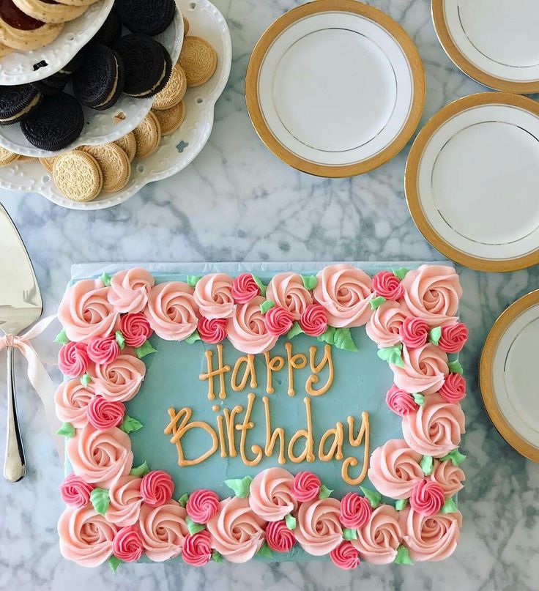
1. How far does the dark pink rosette at <105, 413> sit from the peach colored rosette at <344, 295>?
[A] 12.7 cm
[B] 41.3 cm
[C] 74.5 cm
[D] 22.9 cm
[D] 22.9 cm
2. I'd like to know the width of the chocolate sandwich cookie at <99, 77>.
[A] 4.9 cm
[B] 2.5 cm
[A] 4.9 cm
3. Does the buttercream rosette at <236, 530> fit in 14 cm of space side to side?
[A] No
[B] Yes
[B] Yes
